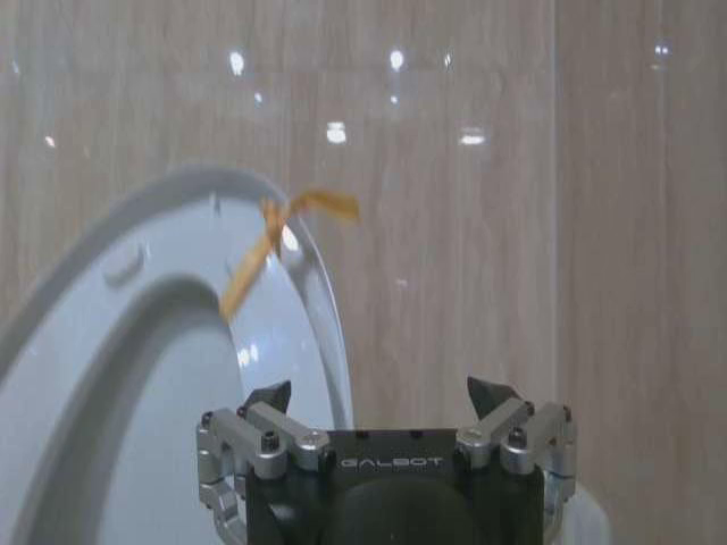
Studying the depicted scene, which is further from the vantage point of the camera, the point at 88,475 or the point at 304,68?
the point at 304,68

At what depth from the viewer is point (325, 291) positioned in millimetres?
344

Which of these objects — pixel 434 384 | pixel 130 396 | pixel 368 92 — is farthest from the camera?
pixel 368 92

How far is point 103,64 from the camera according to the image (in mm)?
711

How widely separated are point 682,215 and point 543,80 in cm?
34.8

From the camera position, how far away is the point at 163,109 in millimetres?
696

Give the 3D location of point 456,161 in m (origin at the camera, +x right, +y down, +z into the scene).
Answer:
(0.151, -0.148, 0.628)

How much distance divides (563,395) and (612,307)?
146mm

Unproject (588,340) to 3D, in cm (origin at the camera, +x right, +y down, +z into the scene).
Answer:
(31.3, 6.8, 51.5)

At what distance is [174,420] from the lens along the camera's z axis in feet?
1.23

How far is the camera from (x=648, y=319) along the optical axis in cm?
39.2

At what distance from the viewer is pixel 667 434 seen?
0.36 m

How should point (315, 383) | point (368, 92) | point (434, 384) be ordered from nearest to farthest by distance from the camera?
point (315, 383)
point (434, 384)
point (368, 92)

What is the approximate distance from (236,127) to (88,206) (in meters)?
0.31

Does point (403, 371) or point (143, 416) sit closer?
point (143, 416)

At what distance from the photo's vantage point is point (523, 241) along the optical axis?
23.42 inches

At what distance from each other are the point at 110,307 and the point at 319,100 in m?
0.44

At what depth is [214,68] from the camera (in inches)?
27.37

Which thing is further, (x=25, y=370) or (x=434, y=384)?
(x=434, y=384)

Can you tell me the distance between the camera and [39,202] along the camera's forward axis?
69.5cm

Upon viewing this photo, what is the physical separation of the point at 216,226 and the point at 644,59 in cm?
49.5

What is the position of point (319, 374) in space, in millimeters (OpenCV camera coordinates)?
(-42, 64, 321)

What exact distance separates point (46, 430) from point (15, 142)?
0.63 metres
